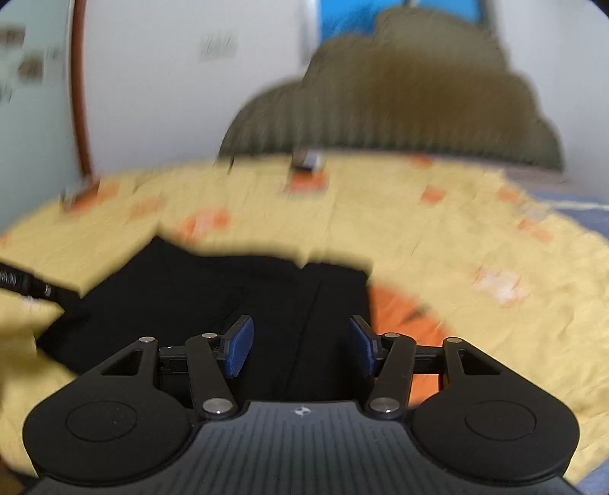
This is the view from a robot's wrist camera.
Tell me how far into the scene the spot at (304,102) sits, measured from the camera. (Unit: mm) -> 1076 mm
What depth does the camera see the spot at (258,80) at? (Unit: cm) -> 104.8 cm
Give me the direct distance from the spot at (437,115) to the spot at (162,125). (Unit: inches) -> 51.3 in
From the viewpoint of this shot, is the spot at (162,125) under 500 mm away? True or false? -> false
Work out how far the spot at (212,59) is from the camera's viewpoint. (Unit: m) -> 0.979 m
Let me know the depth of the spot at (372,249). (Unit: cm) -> 34.2 cm
